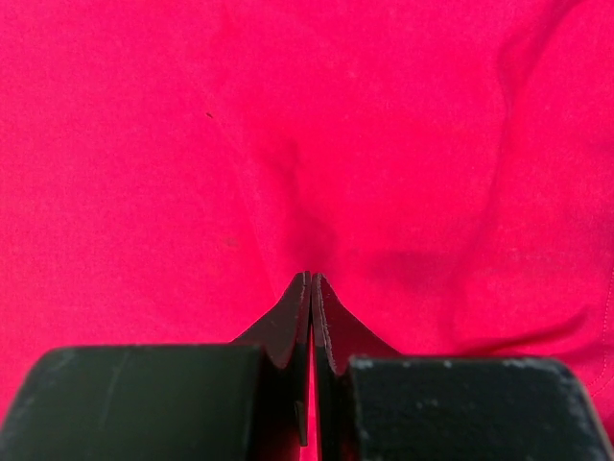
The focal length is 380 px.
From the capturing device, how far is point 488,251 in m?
0.191

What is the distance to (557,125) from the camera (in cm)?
17.3

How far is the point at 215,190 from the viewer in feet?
0.674

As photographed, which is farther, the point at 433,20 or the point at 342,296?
the point at 342,296

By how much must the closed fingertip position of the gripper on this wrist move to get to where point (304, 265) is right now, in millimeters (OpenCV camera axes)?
(-4, -2, 59)

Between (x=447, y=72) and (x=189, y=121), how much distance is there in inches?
5.16

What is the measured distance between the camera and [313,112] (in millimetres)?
188

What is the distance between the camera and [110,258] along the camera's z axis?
0.228m

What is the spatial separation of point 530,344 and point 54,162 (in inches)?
11.26

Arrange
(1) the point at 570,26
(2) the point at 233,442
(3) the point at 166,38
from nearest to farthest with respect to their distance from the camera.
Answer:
(2) the point at 233,442
(1) the point at 570,26
(3) the point at 166,38

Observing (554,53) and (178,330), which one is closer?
(554,53)

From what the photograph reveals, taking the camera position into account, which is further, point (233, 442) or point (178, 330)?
point (178, 330)

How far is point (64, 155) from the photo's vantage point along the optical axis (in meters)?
0.216

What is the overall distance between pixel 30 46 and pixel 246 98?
12.4 cm

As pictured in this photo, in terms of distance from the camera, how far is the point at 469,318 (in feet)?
0.661

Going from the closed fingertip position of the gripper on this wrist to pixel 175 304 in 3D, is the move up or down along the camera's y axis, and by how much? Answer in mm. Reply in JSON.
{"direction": "down", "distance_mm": 24}

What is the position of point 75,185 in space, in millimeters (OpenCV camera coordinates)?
(-141, -30, 220)

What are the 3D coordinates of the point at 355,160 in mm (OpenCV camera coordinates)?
(21, -38, 190)

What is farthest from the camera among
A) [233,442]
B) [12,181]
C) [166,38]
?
[12,181]

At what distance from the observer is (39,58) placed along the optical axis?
0.666 feet

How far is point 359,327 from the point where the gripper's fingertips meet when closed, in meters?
0.056

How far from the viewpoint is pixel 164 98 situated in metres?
0.197

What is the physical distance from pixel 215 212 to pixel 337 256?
0.234 ft

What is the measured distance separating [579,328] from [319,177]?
156mm

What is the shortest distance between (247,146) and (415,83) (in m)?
0.089

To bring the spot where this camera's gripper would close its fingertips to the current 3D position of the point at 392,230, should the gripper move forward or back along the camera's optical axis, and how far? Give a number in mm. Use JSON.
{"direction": "forward", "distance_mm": 47}

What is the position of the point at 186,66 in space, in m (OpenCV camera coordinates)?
(-0.065, -0.086, 0.191)
